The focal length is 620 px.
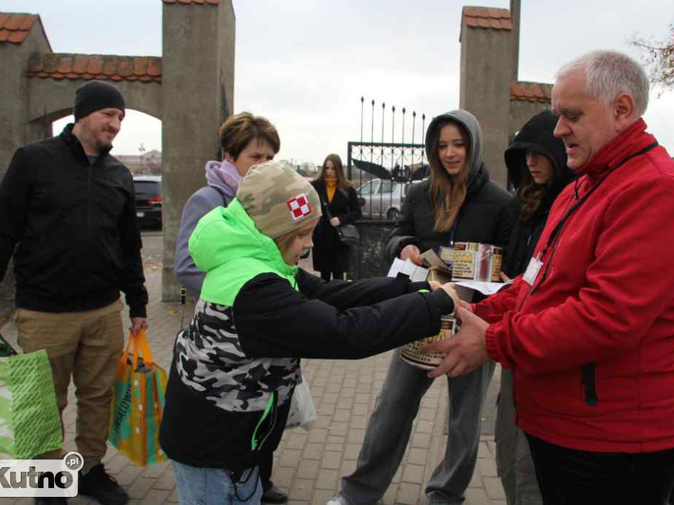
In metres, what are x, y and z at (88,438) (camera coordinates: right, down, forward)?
(-1.33, 1.00, 3.35)

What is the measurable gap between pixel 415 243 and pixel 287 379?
156 centimetres

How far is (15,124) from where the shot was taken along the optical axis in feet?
24.0

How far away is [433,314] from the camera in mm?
1830

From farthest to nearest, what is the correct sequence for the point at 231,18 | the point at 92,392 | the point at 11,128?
the point at 231,18, the point at 11,128, the point at 92,392

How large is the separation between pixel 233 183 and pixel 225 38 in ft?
19.1

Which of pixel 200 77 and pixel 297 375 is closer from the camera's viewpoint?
pixel 297 375

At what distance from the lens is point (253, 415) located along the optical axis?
1918 mm

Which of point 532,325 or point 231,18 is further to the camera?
point 231,18

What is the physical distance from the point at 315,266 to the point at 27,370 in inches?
207

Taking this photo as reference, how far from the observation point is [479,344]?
6.66 feet

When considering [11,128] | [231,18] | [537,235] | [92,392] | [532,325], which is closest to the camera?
[532,325]

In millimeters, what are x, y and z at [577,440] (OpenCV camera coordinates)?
(683, 535, 1771)

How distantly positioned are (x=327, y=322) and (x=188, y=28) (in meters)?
6.82

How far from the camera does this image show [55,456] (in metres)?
3.15

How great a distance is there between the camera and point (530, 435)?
6.42ft

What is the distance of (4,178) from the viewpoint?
3.06 metres

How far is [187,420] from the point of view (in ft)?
6.37

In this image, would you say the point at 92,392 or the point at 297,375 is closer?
the point at 297,375

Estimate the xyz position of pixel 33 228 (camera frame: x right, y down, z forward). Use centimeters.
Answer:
(-149, -12, 306)

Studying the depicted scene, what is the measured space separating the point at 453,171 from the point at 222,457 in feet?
6.20

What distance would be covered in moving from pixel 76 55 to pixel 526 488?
24.0 ft

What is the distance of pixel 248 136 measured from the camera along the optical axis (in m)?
3.10
